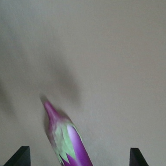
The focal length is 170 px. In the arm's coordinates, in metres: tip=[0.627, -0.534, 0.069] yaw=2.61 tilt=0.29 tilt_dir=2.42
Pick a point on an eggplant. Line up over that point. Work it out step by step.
Eggplant: at (81, 161)
Going straight down, the gripper lands at: (72, 140)
Gap right in the image ≈ 0.009 m
Gap up in the image ≈ -0.029 m
Image right, in the arm's axes = (cos(yaw), sin(yaw)) = (cos(2.61), sin(2.61)) = (-0.862, 0.507)
Image up, in the arm's axes = (-sin(yaw), cos(yaw)) = (-0.507, -0.862)
Move = gap right × image right + gap up × image up = 0.009 × (-0.862, 0.507) + (-0.029) × (-0.507, -0.862) = (0.007, 0.030) m
Goal = tip + move = (0.627, -0.534) + (0.007, 0.030) = (0.634, -0.504) m
Distance to move = √(0.007² + 0.030²) = 0.031 m
Lined up before moving (within 0.02 m)? 0.031 ≥ 0.02, so no
